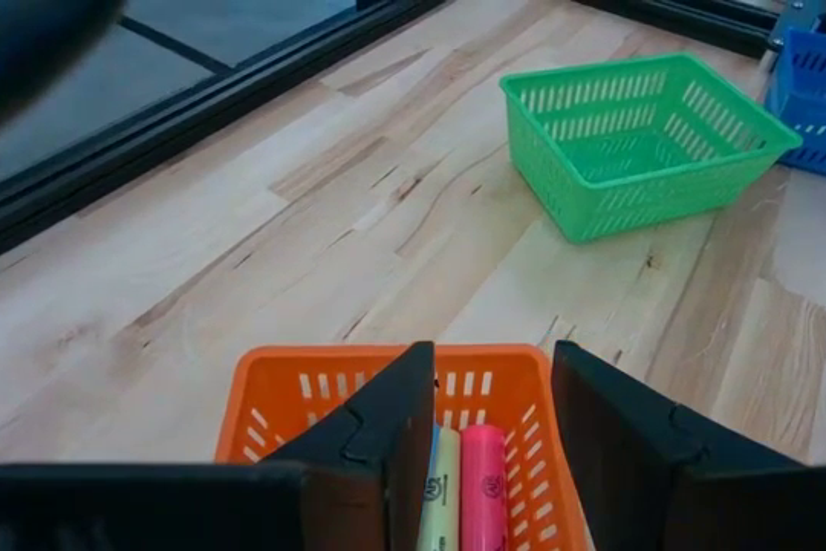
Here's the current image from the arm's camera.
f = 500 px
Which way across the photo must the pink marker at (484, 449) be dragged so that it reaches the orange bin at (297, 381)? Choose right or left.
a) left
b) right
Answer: a
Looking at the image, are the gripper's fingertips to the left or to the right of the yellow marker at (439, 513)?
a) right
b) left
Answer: a
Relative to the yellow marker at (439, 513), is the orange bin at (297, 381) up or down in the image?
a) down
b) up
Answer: b
